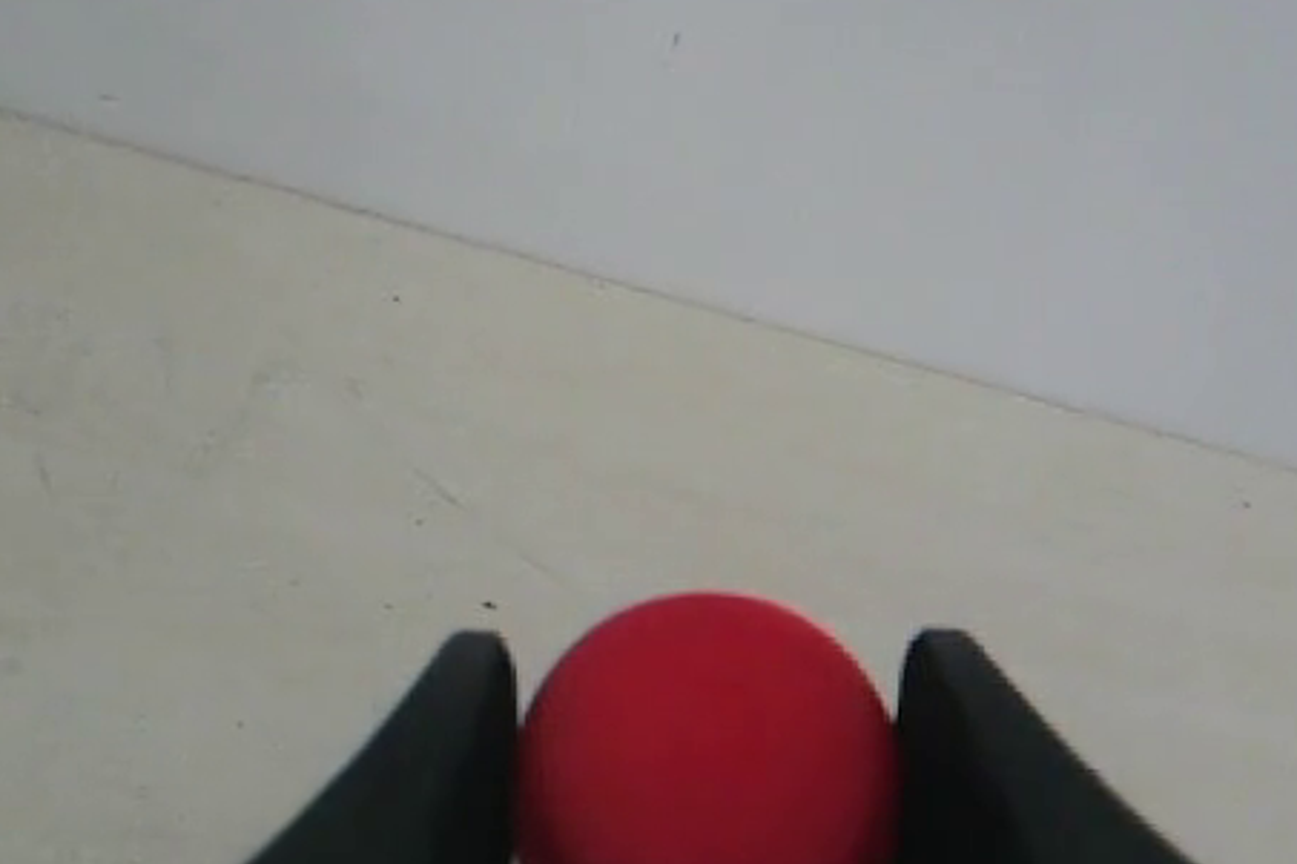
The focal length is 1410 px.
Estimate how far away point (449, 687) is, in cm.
10.6
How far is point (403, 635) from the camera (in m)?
0.37
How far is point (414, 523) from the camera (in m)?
0.39
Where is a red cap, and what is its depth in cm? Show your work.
Location: (707, 805)
Opposite edges: (517, 812), (893, 812)
Size in pixels = 893 - 517 = 376 px
Physical size ~ 2.8 cm
Depth = focal length * physical size / size in pixels = 1410 * 2.8 / 376 = 10.5 cm
